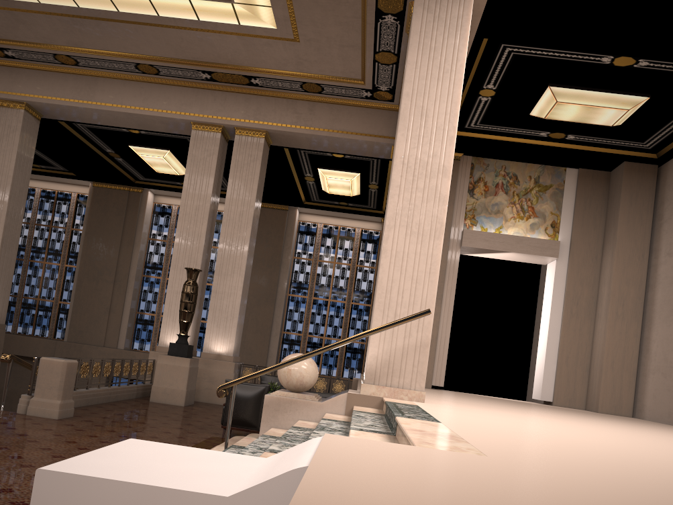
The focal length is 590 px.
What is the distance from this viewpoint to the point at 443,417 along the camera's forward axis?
4.77m

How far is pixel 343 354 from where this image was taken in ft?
66.8

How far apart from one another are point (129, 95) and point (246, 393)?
9.00 m

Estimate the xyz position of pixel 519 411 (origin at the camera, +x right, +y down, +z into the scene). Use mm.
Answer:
(2465, 2133, 7791)

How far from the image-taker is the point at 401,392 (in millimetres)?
6633

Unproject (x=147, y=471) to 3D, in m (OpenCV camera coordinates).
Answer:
(-0.70, 0.81, 2.11)

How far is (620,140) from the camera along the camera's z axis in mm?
12335

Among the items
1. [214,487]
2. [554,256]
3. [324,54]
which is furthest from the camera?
[554,256]

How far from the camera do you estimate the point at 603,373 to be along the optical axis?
12134 millimetres

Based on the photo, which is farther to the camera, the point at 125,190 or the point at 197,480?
the point at 125,190

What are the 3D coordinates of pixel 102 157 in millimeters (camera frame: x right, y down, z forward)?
(-7099, -2858, 18427)

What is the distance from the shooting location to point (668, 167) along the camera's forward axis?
1258 centimetres

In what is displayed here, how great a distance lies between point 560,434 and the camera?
459cm

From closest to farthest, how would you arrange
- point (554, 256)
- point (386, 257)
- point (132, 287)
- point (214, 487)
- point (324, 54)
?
point (214, 487), point (386, 257), point (324, 54), point (554, 256), point (132, 287)

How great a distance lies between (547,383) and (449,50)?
8.30 meters

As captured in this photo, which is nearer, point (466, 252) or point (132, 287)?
point (466, 252)

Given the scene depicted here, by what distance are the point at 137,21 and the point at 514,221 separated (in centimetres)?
888

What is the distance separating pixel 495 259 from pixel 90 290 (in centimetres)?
1413

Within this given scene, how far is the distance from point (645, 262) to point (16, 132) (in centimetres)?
1454

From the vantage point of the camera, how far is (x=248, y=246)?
13.7 metres

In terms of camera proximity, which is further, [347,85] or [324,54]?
[347,85]

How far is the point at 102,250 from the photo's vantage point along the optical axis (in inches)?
816

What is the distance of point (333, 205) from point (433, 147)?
1326 centimetres
